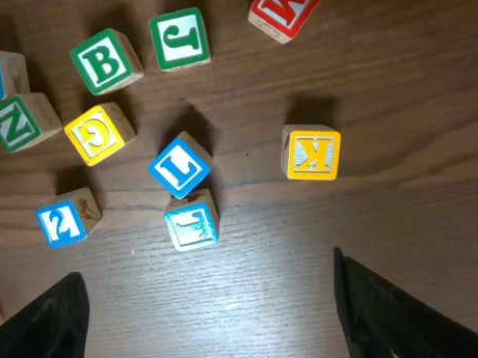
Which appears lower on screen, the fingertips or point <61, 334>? Point <61, 334> is lower in the picture.
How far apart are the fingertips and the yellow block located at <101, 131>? 145 mm in a straight line.
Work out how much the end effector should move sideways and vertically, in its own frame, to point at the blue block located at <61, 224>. It's 96 mm to the left and 59 mm down.
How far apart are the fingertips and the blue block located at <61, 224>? 165 mm in a straight line.
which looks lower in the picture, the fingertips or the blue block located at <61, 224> The fingertips are lower in the picture.
